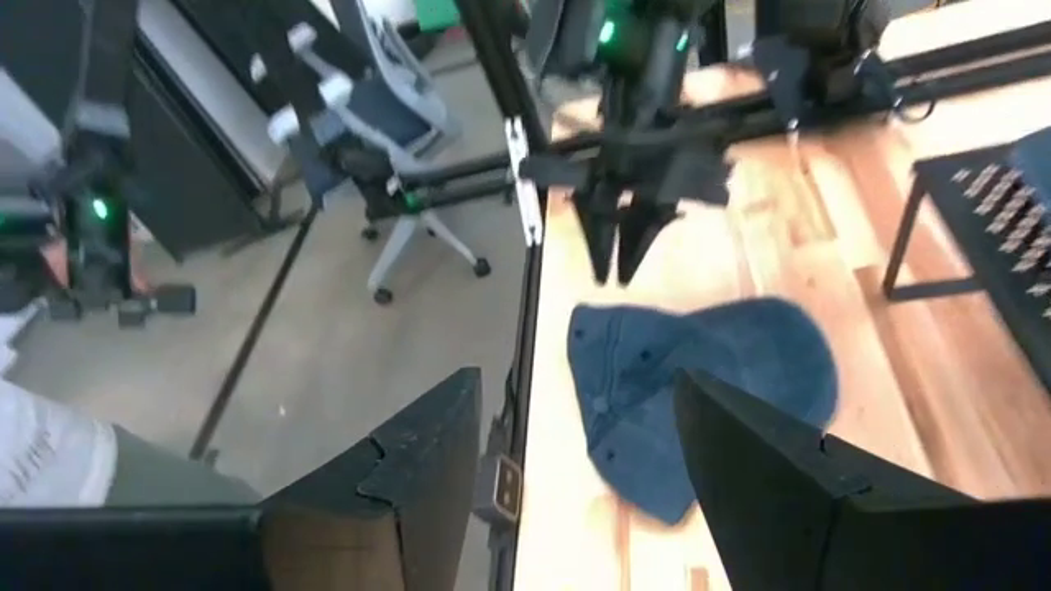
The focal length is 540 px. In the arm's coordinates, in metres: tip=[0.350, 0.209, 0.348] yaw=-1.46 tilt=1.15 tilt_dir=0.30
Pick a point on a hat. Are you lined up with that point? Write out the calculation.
Hat: at (743, 348)
Going straight down, the gripper lands: below the picture
Offset right in the picture ≈ 0.049 m
Offset up in the picture ≈ 0.212 m
Picture right, in the arm's axes = (cos(yaw), sin(yaw)) = (cos(-1.46), sin(-1.46)) = (0.111, -0.994)
Picture up, in the arm's axes = (-sin(yaw), cos(yaw)) = (0.994, 0.111)
Move = offset right × picture right + offset up × picture up = 0.049 × (0.111, -0.994) + 0.212 × (0.994, 0.111) = (0.216, -0.025) m
New position = tip + move = (0.350, 0.209) + (0.216, -0.025) = (0.566, 0.184) m
Length of the move = √(0.216² + (-0.025)²) = 0.217 m
Lined up (within 0.02 m)? 0.217 ≥ 0.02, so no
